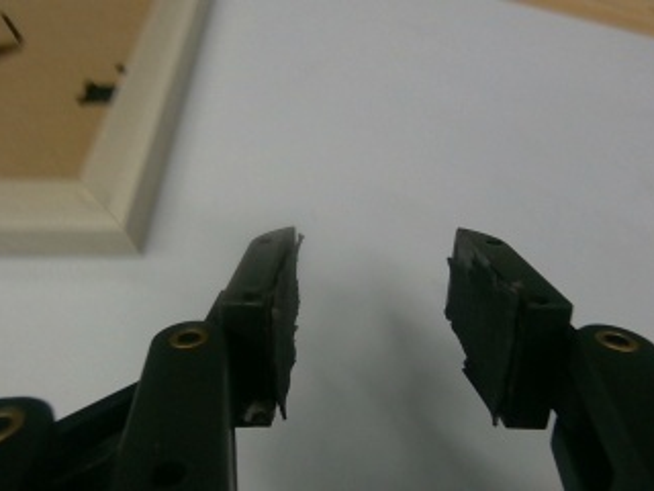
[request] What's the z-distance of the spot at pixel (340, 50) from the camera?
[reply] The camera is 0.252 metres from the spot at pixel (340, 50).
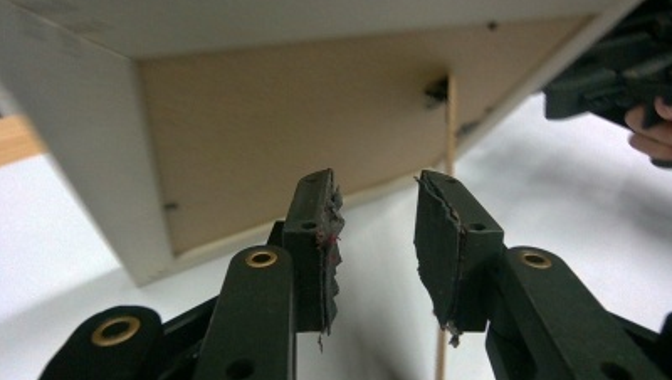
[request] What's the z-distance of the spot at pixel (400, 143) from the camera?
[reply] The camera is 0.231 metres from the spot at pixel (400, 143).
